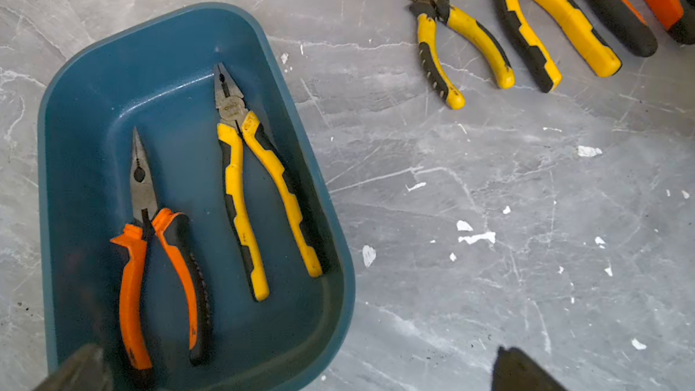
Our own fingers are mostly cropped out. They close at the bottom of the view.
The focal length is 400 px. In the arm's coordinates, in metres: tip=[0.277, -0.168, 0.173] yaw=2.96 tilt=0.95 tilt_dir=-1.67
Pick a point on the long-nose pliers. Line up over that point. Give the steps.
Long-nose pliers: at (169, 223)
Spot straight below the gripper: (319, 364)
Gap right in the image ~ -0.103 m
Gap up in the image ~ 0.081 m
Image right, in the arm's axes = (cos(yaw), sin(yaw)) = (cos(2.96), sin(2.96)) = (-0.984, 0.181)
Image up, in the arm's axes = (-sin(yaw), cos(yaw)) = (-0.181, -0.984)
Move = gap right * image right + gap up * image up = -0.103 * (-0.984, 0.181) + 0.081 * (-0.181, -0.984) = (0.087, -0.098) m
Goal = tip + move = (0.277, -0.168) + (0.087, -0.098) = (0.364, -0.266) m
Distance to move = sqrt(0.087**2 + (-0.098)**2) = 0.131 m
Lined up to begin with (within 0.02 m)? 0.131 >= 0.02, so no
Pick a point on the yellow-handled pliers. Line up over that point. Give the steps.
Yellow-handled pliers: at (239, 127)
Spot straight below the gripper: (319, 364)
Gap right in the image ~ -0.059 m
Gap up in the image ~ 0.151 m
Image right, in the arm's axes = (cos(yaw), sin(yaw)) = (cos(2.96), sin(2.96)) = (-0.984, 0.181)
Image up, in the arm's axes = (-sin(yaw), cos(yaw)) = (-0.181, -0.984)
Move = gap right * image right + gap up * image up = -0.059 * (-0.984, 0.181) + 0.151 * (-0.181, -0.984) = (0.031, -0.159) m
Goal = tip + move = (0.277, -0.168) + (0.031, -0.159) = (0.308, -0.327) m
Distance to move = sqrt(0.031**2 + (-0.159)**2) = 0.162 m
Lined up to begin with (within 0.02 m)? 0.162 >= 0.02, so no
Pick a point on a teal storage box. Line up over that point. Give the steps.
Teal storage box: at (137, 80)
Spot straight below the gripper: (319, 364)
Gap right in the image ~ -0.143 m
Gap up in the image ~ 0.191 m
Image right, in the arm's axes = (cos(yaw), sin(yaw)) = (cos(2.96), sin(2.96)) = (-0.984, 0.181)
Image up, in the arm's axes = (-sin(yaw), cos(yaw)) = (-0.181, -0.984)
Move = gap right * image right + gap up * image up = -0.143 * (-0.984, 0.181) + 0.191 * (-0.181, -0.984) = (0.106, -0.214) m
Goal = tip + move = (0.277, -0.168) + (0.106, -0.214) = (0.383, -0.382) m
Distance to move = sqrt(0.106**2 + (-0.214)**2) = 0.239 m
Lined up to begin with (within 0.02 m)? 0.239 >= 0.02, so no
